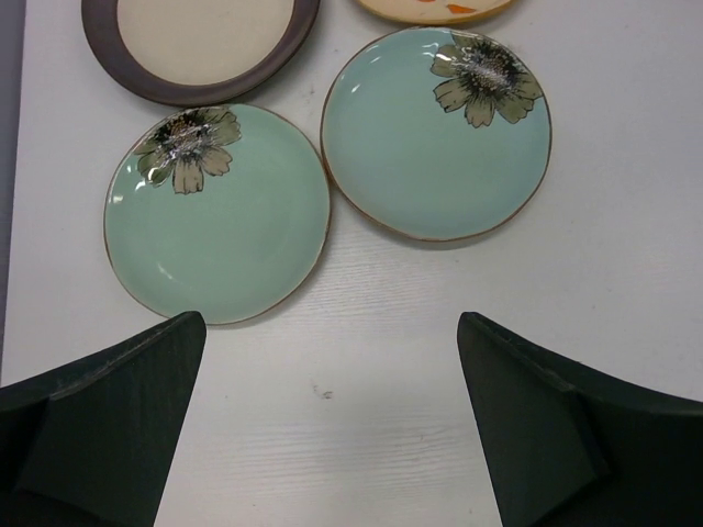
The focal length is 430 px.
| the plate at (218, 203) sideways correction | Left 4 inches |
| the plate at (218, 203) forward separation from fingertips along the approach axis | 8 inches |
